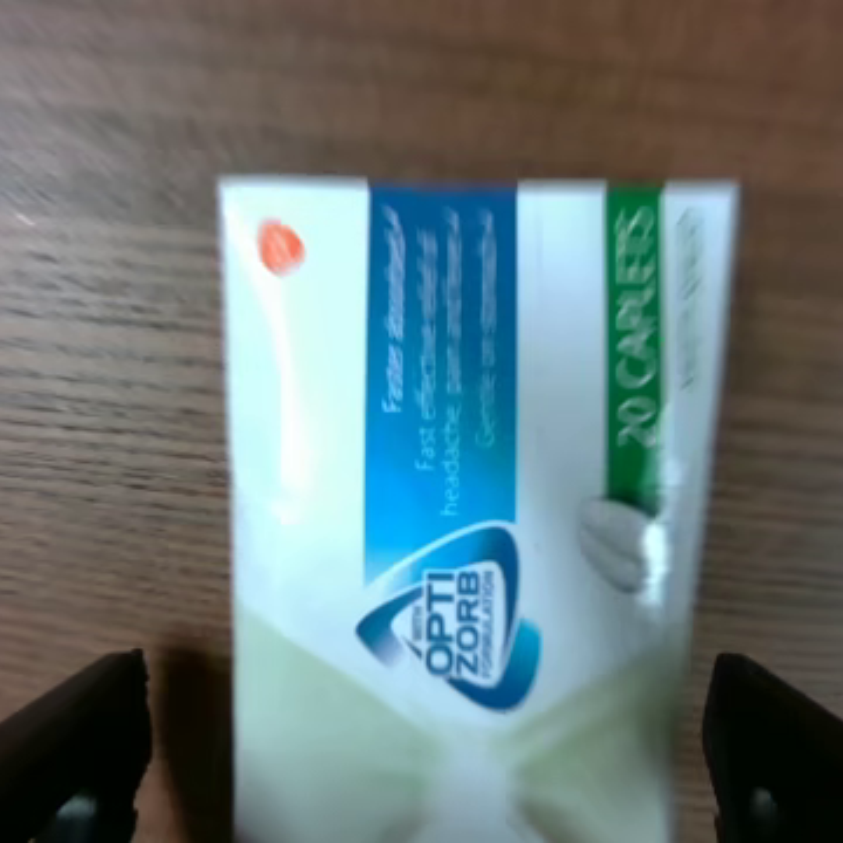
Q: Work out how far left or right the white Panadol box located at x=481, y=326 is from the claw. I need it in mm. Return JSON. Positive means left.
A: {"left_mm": -6}
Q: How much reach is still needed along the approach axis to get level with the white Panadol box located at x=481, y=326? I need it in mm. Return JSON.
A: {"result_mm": 5}
